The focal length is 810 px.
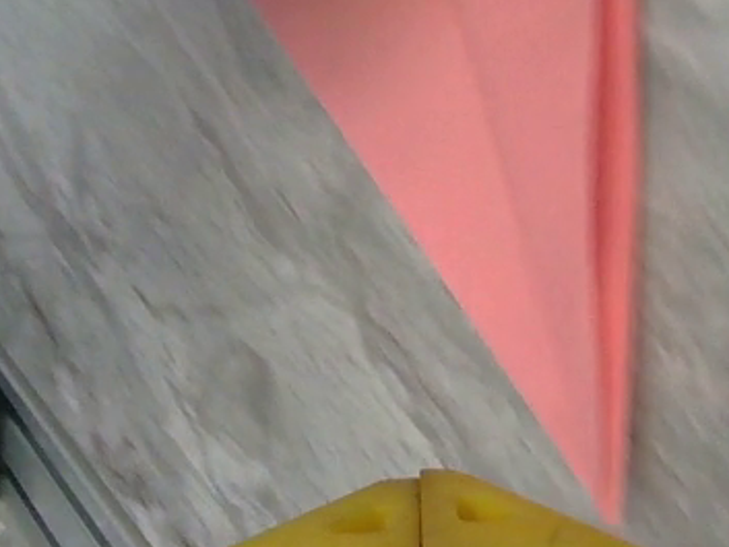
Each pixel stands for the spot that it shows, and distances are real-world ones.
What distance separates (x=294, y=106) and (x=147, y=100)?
0.063 meters

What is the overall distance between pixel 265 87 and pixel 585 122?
0.082 meters

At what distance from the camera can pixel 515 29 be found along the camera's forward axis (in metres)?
0.127

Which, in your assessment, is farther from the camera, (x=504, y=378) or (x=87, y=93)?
(x=87, y=93)

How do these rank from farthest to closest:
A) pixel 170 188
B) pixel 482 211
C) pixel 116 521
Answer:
pixel 116 521 → pixel 170 188 → pixel 482 211

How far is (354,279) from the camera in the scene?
0.165 m

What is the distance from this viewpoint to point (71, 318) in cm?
27.2

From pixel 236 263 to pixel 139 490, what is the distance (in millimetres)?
96

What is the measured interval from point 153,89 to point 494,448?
0.131m

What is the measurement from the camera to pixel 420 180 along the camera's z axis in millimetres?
148

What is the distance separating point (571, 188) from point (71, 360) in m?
0.204

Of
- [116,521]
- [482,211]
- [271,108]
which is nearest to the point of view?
[482,211]

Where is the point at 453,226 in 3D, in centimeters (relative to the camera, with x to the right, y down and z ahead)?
(1.6, -0.9, 14.3)

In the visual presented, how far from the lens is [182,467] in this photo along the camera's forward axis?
23.1cm

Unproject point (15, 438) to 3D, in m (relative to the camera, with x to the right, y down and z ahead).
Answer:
(-0.136, 0.064, 0.328)

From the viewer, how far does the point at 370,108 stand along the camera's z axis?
15.4 cm

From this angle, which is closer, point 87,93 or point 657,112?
point 657,112

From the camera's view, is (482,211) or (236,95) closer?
(482,211)

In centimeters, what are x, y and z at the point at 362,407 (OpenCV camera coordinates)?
(0.0, 2.8, 17.0)

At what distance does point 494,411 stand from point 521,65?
2.37 inches

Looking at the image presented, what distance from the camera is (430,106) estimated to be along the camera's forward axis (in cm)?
14.3

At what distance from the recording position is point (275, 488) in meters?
0.198

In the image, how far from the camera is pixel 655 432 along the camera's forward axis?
120 mm
